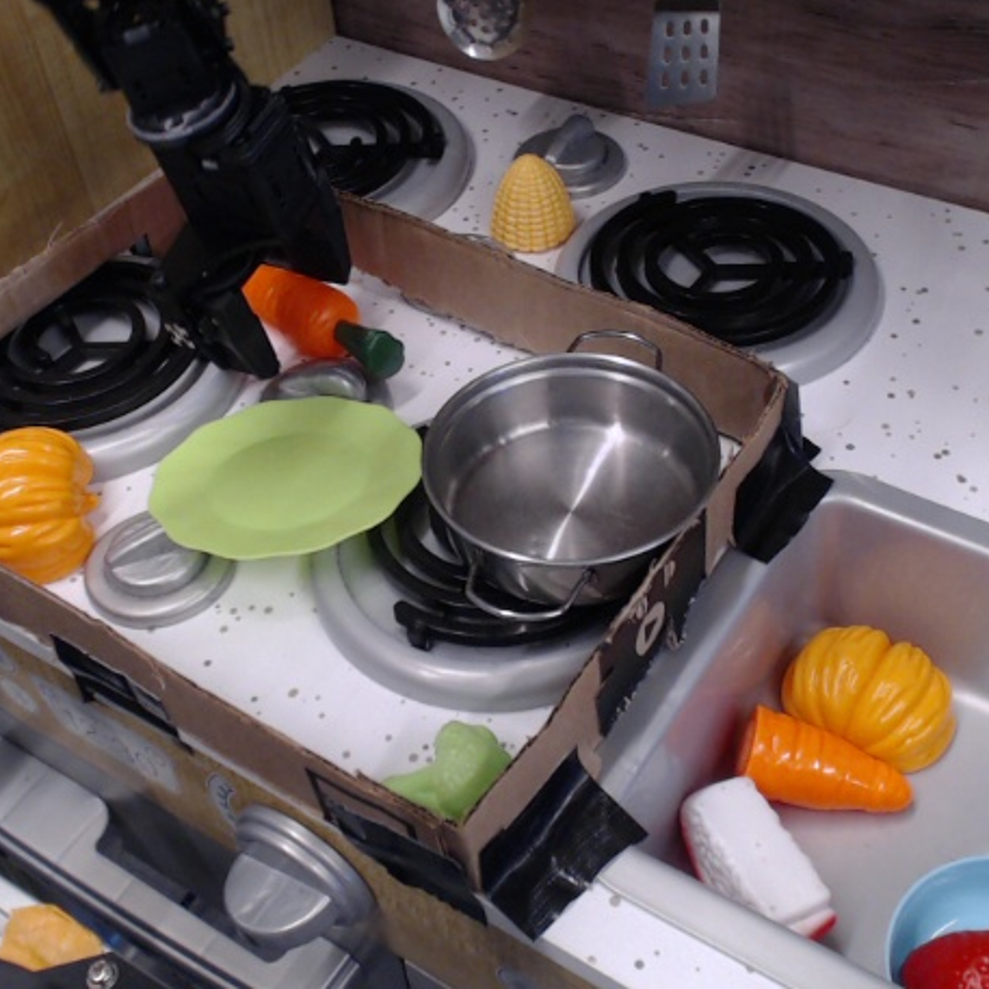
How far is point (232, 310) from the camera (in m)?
0.49
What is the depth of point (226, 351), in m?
0.53
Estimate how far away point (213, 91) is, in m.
0.45
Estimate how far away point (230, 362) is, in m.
0.53
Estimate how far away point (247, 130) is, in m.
0.44
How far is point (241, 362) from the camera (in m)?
0.53
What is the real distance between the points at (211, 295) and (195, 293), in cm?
0.5
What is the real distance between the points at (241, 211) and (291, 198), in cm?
1.8
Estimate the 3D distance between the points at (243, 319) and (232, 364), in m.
0.04
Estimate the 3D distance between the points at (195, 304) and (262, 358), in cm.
3.7
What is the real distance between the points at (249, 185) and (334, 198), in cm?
7.4
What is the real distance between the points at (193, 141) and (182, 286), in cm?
5.8
